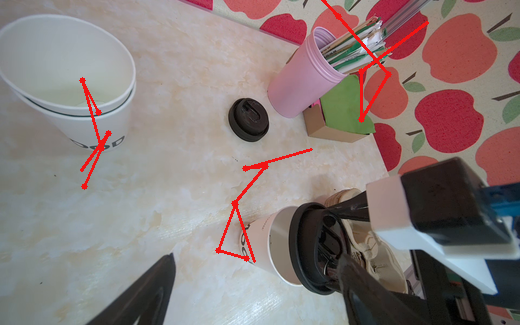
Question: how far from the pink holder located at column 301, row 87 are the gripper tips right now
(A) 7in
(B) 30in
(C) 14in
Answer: C

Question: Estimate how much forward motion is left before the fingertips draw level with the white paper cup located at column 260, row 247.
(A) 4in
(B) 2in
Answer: A

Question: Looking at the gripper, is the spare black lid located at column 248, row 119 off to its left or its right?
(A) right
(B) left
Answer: B

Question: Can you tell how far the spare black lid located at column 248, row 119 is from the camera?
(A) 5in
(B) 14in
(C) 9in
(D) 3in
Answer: B

